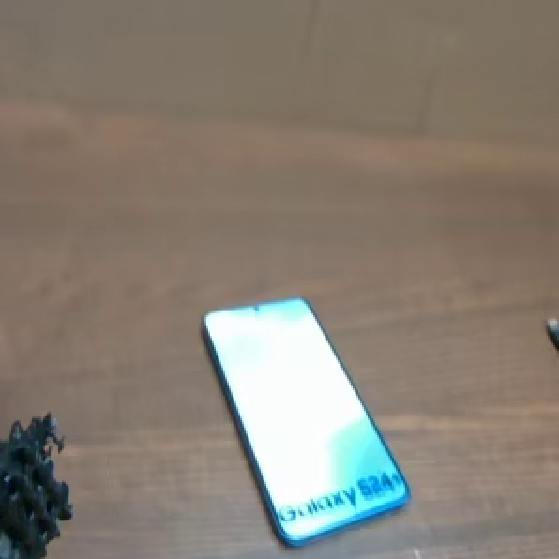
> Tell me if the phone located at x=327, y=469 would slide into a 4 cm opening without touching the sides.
No
